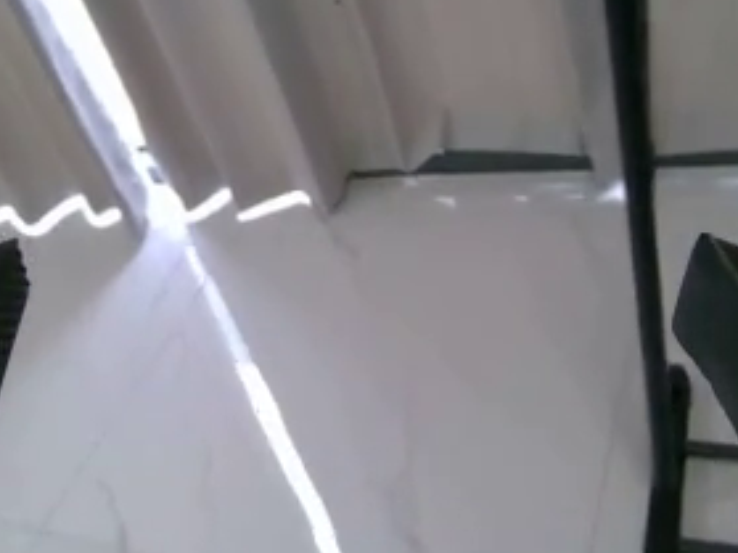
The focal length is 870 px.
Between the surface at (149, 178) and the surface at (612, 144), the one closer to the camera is the surface at (612, 144).
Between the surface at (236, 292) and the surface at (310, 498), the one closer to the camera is the surface at (310, 498).
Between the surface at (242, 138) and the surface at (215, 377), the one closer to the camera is the surface at (215, 377).
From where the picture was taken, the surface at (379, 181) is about 177 centimeters away.
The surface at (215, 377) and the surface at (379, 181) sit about 56 centimeters from each other.
